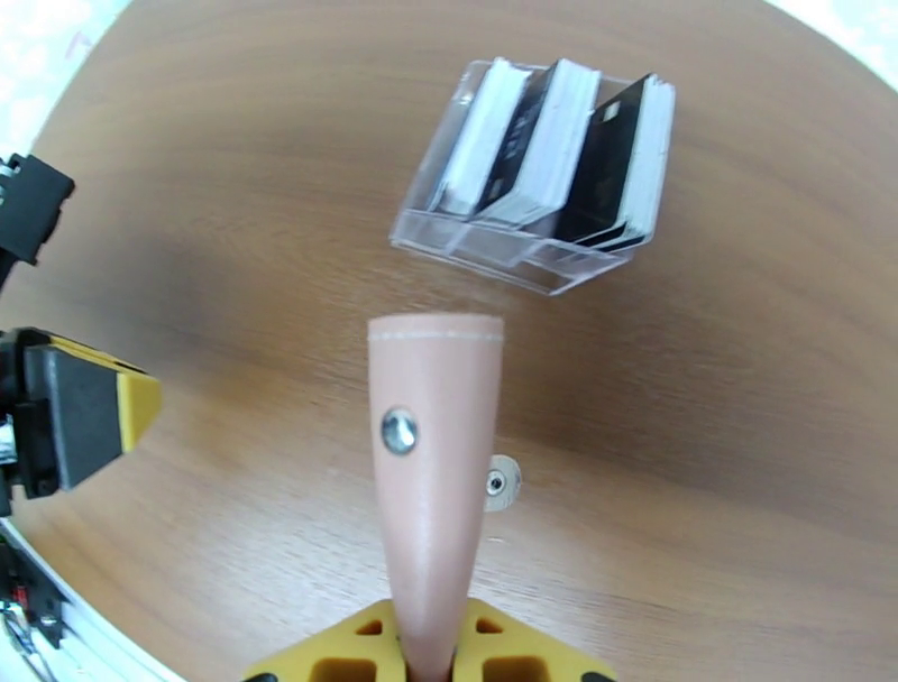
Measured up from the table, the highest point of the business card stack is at 7.8 cm.
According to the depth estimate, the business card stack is 17.7 cm from the camera.
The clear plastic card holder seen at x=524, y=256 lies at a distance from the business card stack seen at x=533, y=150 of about 4.8 cm.
